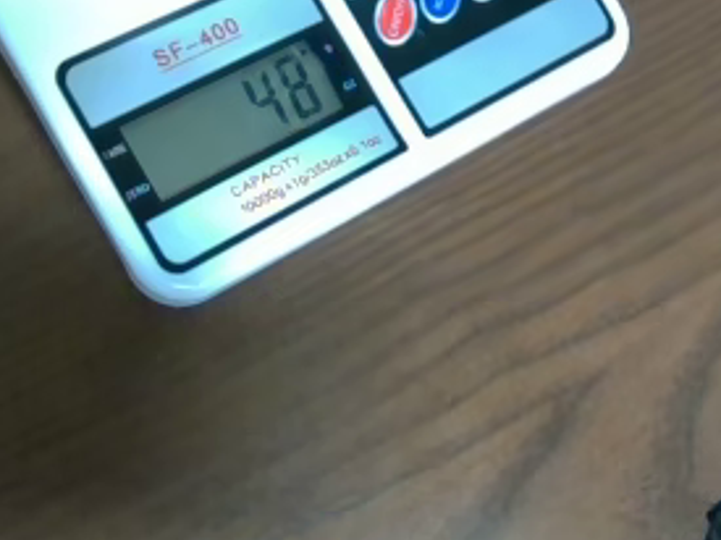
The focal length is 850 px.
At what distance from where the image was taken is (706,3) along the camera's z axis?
0.870 ft

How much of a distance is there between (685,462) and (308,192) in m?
0.117

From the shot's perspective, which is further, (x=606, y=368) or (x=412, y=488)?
(x=606, y=368)

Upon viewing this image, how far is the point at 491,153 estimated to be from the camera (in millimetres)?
232

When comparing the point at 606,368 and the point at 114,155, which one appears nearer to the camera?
the point at 114,155

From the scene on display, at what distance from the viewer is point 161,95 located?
195 millimetres

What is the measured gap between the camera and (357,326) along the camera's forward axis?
21.0 cm

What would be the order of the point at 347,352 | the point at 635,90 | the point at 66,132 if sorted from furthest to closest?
the point at 635,90
the point at 347,352
the point at 66,132

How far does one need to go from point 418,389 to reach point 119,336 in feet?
0.239

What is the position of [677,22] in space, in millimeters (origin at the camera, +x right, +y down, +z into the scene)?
(93, -74, 261)

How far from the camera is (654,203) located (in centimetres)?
24.0

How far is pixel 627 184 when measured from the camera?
24.0 cm

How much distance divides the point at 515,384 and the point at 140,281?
0.313ft

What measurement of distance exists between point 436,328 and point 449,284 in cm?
1.2

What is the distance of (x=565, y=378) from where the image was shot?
0.219m

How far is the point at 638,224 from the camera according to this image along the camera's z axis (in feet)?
0.779

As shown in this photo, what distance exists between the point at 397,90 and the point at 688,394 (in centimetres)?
10.8

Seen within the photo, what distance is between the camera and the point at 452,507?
20.4 cm

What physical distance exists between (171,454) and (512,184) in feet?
0.370

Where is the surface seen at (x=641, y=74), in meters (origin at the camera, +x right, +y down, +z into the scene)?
(0.080, -0.056, 0.252)

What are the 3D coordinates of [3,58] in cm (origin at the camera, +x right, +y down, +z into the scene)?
(-9.0, -5.3, 20.7)

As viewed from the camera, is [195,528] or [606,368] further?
[606,368]

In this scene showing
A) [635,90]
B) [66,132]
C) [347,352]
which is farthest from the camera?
[635,90]
